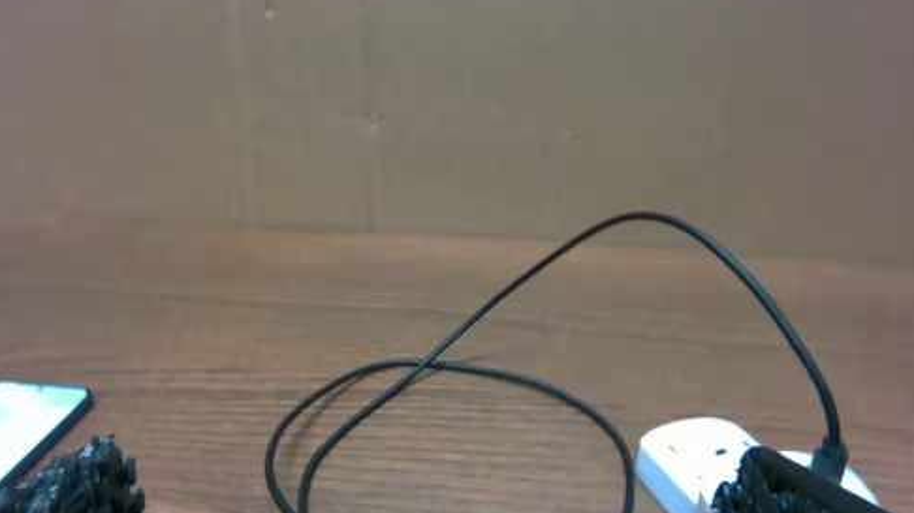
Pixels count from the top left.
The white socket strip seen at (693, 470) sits 25.9 cm from the gripper's fingertips.
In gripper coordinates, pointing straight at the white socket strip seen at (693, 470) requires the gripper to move down.
